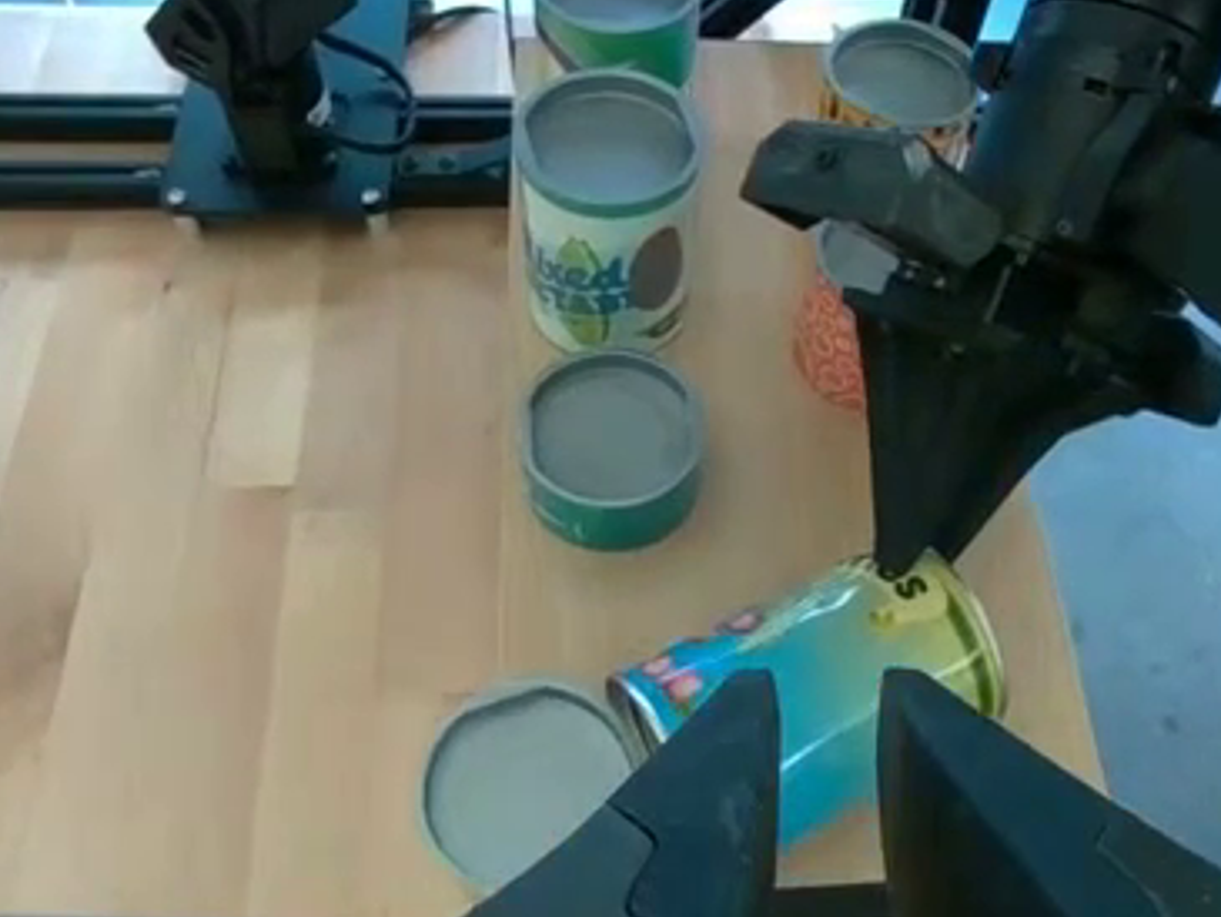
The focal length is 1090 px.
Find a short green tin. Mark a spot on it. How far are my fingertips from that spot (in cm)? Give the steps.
Where the fingertips would meet: pixel (818, 715), depth ≈ 11.0 cm
Short green tin: pixel (610, 409), depth ≈ 37.9 cm
Forward = object depth − fingertip depth = 37.9 − 11.0 = 26.9 cm
Right of the fingertips ≈ -4.8 cm
Down from the fingertips ≈ -5.9 cm
Total distance = √(forward² + right² + down²) = √(26.9² + (-4.8)² + (-5.9)²) = 28.0 cm
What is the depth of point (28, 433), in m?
0.554
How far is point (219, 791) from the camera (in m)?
0.473
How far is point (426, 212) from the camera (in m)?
0.654
